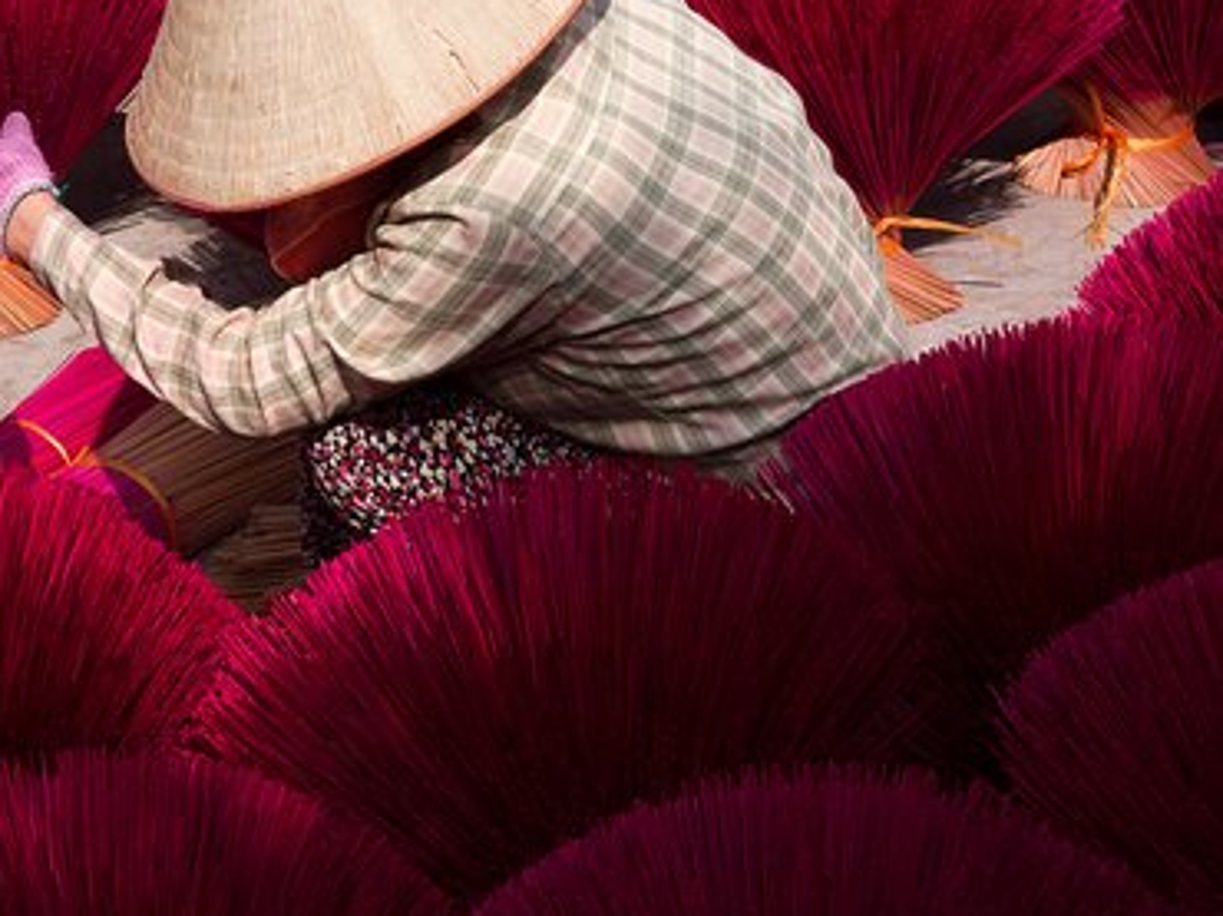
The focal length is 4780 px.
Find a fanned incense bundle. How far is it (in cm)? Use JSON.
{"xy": [566, 663], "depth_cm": 343.7}
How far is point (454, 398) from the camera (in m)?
4.069
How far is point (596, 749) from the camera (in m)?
3.415
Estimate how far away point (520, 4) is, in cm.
385.2
